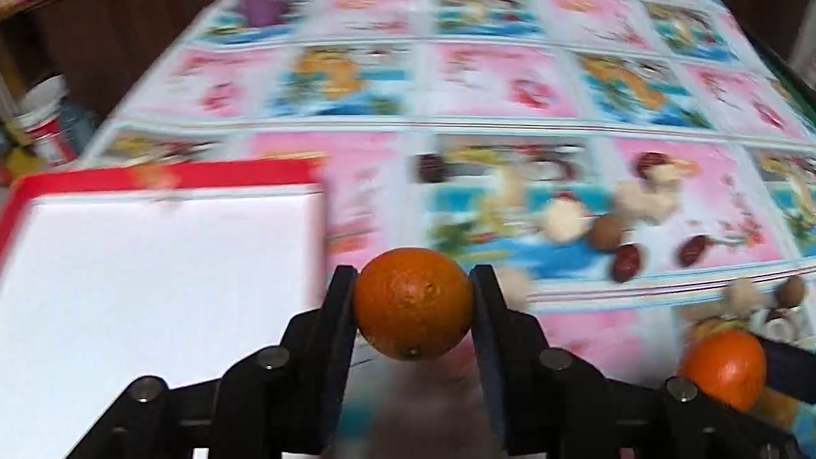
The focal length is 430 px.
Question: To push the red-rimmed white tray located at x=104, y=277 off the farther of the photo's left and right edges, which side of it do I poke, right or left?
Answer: left

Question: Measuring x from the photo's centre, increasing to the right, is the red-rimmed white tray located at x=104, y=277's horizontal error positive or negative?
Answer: negative

